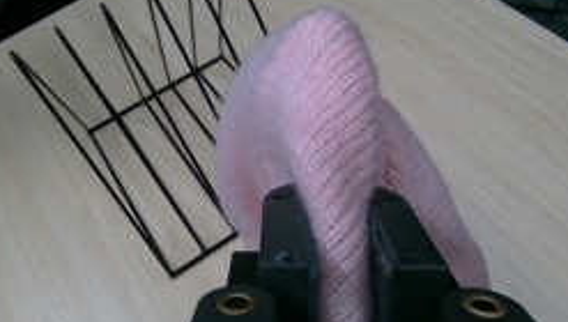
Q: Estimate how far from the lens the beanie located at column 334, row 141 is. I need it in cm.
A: 9.2 cm
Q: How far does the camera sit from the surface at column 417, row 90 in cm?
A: 47.1 cm
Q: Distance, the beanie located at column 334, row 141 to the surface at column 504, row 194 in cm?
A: 35.7 cm
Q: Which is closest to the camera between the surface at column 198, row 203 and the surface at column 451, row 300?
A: the surface at column 451, row 300
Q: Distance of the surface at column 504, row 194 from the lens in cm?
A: 40.4 cm
